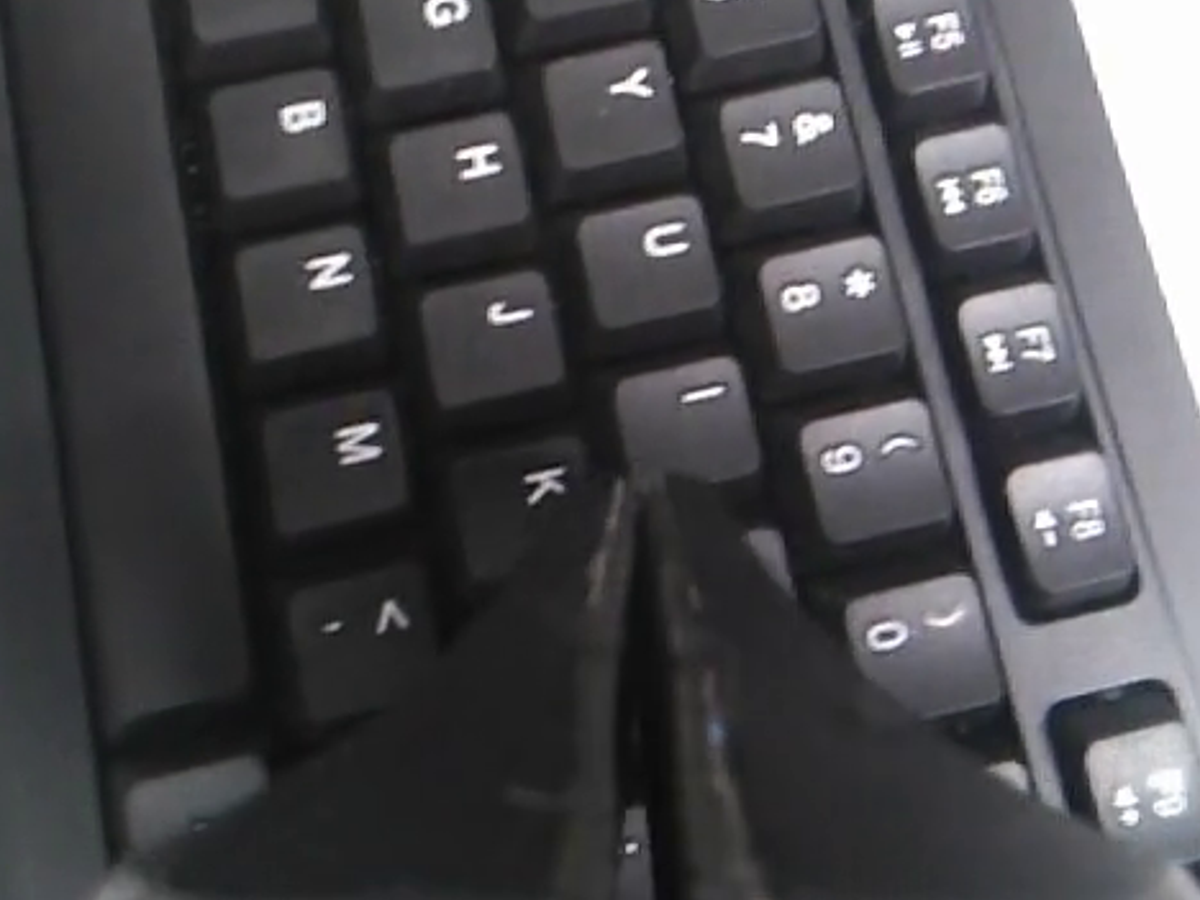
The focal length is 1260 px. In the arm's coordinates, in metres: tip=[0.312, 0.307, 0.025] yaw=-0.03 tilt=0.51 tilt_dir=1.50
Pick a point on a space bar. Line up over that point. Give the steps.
Space bar: at (155, 555)
Spot straight below the gripper: (632, 616)
Error right in the image: about -0.051 m
Error up in the image: about 0.006 m
Image right, in the arm's axes = (cos(yaw), sin(yaw)) = (cos(-0.03), sin(-0.03)) = (1.000, -0.030)
Image up, in the arm's axes = (-sin(yaw), cos(yaw)) = (0.030, 1.000)
Move = error right * image right + error up * image up = -0.051 * (1.000, -0.030) + 0.006 * (0.030, 1.000) = (-0.051, 0.008) m
Goal = tip + move = (0.312, 0.307) + (-0.051, 0.008) = (0.261, 0.315) m
Distance to move = sqrt((-0.051)^2 + 0.008^2) = 0.052 m
Lined up before the move (within 0.02 m)? 0.052 >= 0.02, so no
